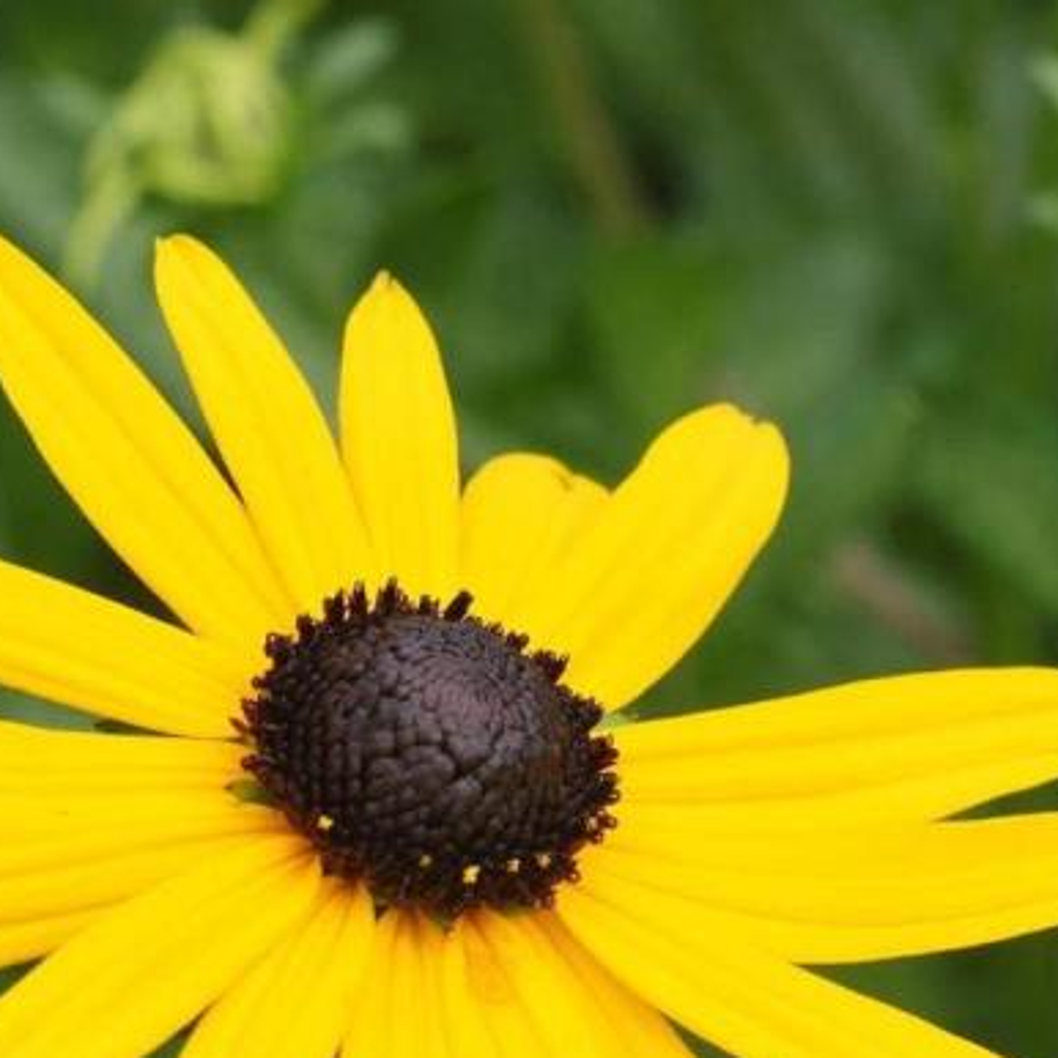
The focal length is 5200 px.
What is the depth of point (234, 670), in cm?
21.8
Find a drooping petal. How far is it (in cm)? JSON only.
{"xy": [925, 872], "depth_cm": 21.4}
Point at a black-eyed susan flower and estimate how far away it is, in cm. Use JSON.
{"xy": [404, 845], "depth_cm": 21.2}
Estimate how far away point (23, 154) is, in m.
0.306
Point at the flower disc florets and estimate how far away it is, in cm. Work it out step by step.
Pixel: (428, 752)
Endpoints: (267, 656), (590, 842)
Size in pixels = sqrt((590 - 267)^2 + (842 - 656)^2) = 373 px
Physical size: about 1.5 cm
Distance from the camera = focal length * physical size / size in pixels = 5200 * 1.5 / 373 = 20.9 cm
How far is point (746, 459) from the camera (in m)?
0.230
